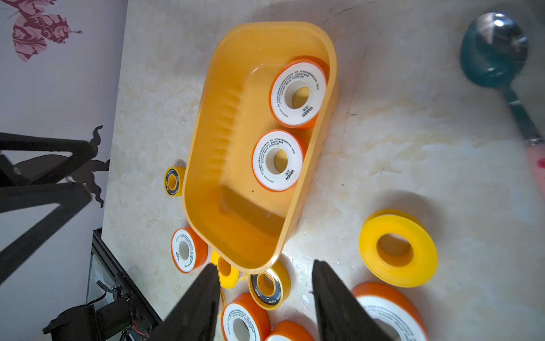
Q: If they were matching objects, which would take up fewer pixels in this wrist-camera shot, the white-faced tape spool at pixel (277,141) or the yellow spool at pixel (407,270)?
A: the white-faced tape spool
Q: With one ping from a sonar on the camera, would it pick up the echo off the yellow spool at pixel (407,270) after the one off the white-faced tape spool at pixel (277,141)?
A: no
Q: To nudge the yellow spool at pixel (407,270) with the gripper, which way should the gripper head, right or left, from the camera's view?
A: right
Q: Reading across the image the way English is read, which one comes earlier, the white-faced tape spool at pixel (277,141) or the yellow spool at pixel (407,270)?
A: the white-faced tape spool
